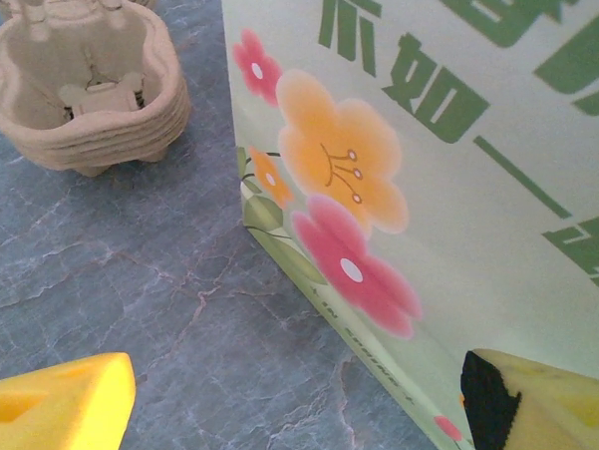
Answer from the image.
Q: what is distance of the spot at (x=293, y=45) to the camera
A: 12 cm.
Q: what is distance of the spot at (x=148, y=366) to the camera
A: 22 cm.
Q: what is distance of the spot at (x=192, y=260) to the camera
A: 25 cm.
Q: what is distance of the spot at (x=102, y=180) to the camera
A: 27 cm.
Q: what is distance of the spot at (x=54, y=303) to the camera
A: 23 cm.
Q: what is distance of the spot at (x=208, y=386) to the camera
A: 22 cm.
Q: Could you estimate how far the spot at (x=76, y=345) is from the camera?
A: 22 cm.
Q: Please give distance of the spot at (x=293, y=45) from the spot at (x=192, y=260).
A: 17 cm.
